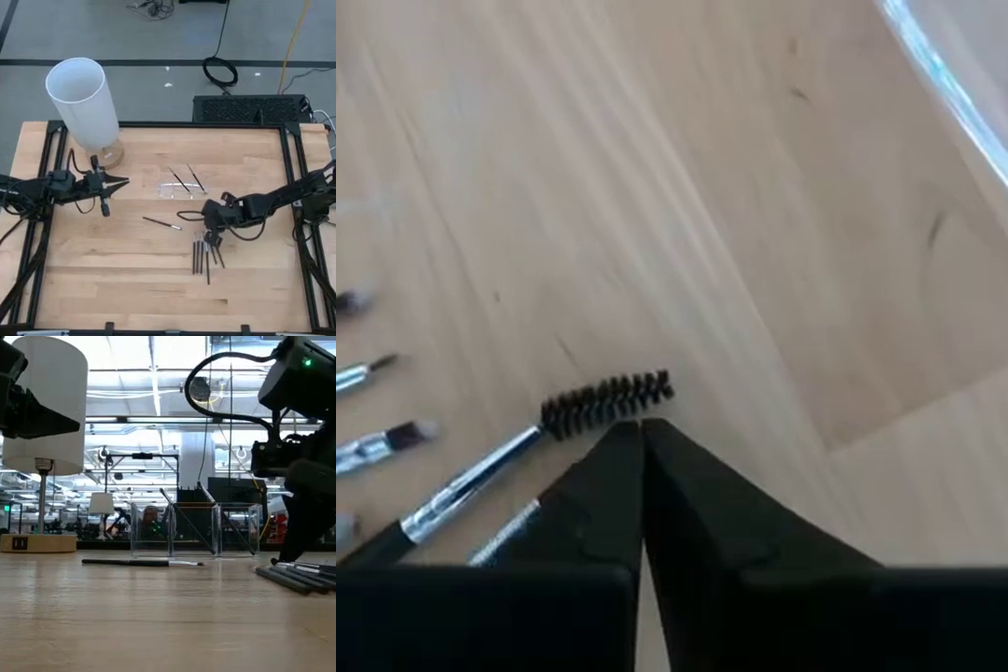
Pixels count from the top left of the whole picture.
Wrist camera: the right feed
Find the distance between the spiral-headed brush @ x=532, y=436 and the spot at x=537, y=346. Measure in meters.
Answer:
approximately 0.014 meters
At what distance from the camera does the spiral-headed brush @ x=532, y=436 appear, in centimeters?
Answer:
approximately 9.4 centimeters
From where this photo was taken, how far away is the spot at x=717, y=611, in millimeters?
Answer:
approximately 64 millimeters
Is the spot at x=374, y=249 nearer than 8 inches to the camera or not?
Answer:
yep
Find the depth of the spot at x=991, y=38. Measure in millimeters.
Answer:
approximately 107 millimeters
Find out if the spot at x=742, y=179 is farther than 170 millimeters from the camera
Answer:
nope
